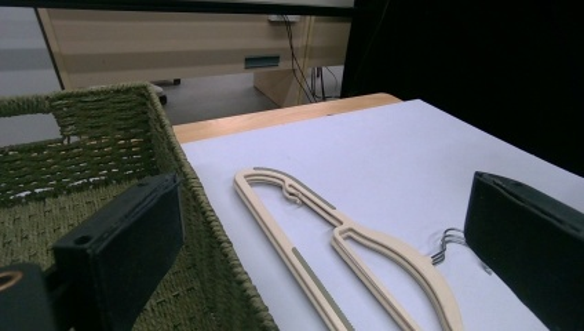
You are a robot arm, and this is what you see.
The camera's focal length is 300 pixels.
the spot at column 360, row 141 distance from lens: 20.8 in
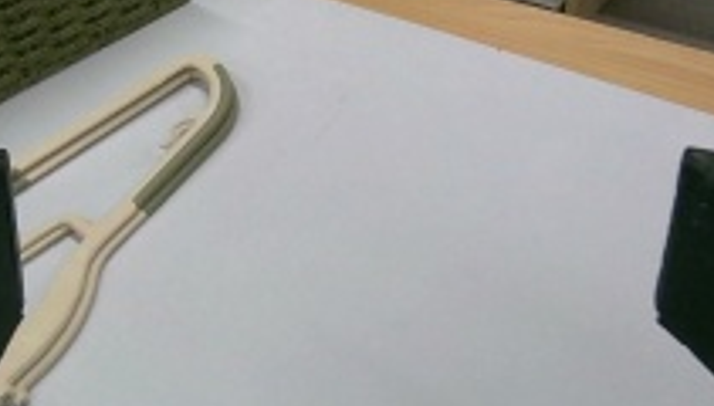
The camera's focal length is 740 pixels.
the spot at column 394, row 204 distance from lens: 14.3 in
